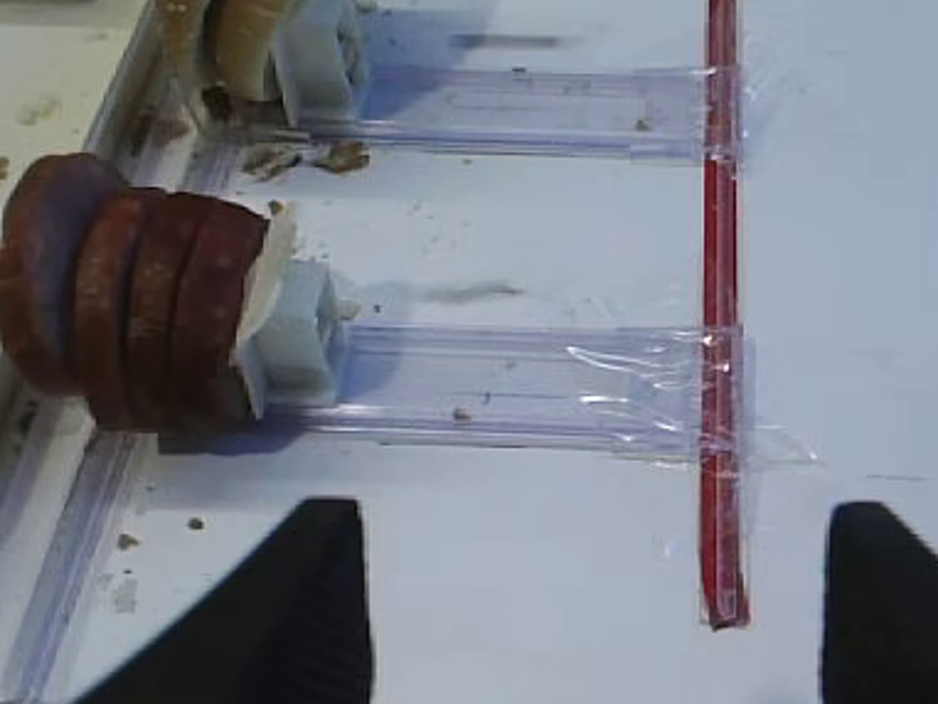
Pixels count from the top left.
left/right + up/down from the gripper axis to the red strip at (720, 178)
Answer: 4.1 centimeters right, then 4.4 centimeters down
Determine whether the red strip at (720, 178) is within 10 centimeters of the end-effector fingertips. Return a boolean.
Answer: false
